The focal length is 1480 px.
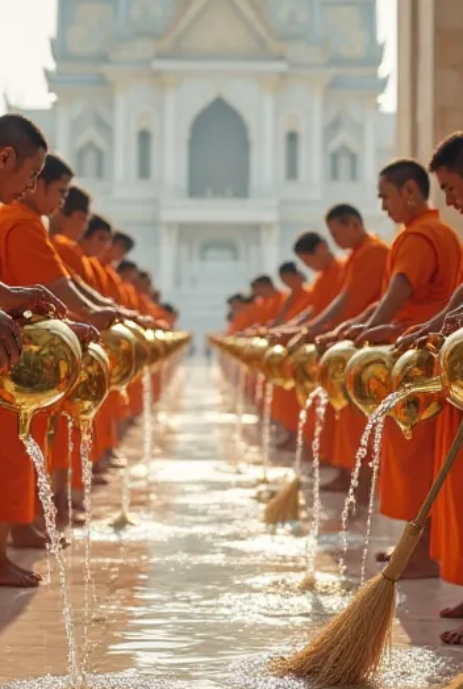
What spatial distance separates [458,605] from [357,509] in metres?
3.04

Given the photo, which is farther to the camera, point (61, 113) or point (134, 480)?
point (61, 113)

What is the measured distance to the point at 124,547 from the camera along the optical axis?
7.11m

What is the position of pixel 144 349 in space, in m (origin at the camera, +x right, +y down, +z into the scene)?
(-0.38, 0.02, 6.43)

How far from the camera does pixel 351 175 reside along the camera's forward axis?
49205mm

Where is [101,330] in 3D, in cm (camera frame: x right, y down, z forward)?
(-49, -5, 561)

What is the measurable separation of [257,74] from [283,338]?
3987 centimetres

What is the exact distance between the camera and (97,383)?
4364 millimetres

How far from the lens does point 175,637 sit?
494 cm

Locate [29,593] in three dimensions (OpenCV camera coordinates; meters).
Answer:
(-0.80, 0.99, 5.83)

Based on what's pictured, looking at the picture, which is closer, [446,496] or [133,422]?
[446,496]

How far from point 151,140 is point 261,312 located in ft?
102

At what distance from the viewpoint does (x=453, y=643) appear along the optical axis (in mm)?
4835

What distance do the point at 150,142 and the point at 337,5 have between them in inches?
314

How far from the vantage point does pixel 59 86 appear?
4900 centimetres

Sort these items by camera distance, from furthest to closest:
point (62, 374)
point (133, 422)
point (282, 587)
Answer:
point (133, 422) → point (282, 587) → point (62, 374)

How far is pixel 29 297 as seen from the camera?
389 cm

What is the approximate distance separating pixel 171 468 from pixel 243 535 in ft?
12.4

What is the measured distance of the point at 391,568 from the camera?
4229 millimetres

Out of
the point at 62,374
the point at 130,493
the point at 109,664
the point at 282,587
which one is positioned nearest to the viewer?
the point at 62,374

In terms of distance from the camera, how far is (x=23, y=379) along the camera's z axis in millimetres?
3736

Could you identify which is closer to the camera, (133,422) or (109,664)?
(109,664)

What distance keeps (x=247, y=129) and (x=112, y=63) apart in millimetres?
4908
